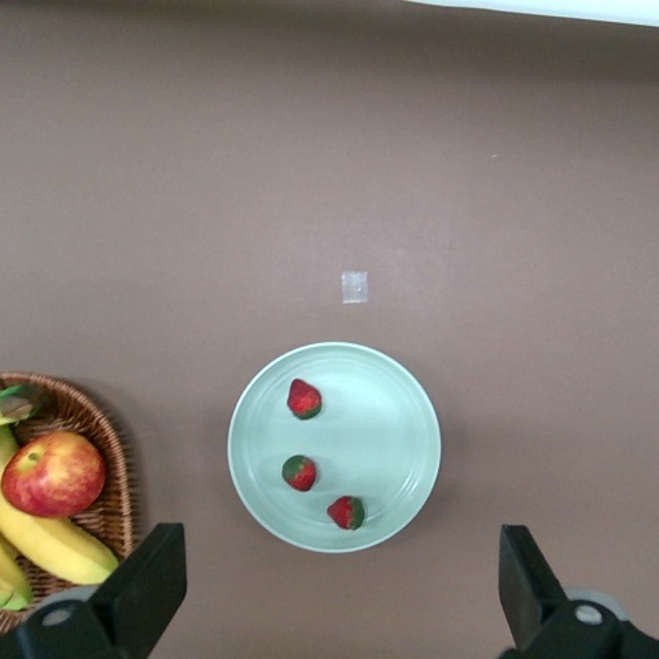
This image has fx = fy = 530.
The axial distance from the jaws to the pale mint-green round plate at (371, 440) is 13.6 inches.
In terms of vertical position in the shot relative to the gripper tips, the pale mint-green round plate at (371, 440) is further up.
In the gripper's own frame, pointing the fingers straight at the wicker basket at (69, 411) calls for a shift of 11.1 inches left and 1.5 inches down.
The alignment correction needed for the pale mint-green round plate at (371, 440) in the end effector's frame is 0.1 inches right and 2.7 inches down.
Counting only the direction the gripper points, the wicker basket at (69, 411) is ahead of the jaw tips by 13.1 inches.
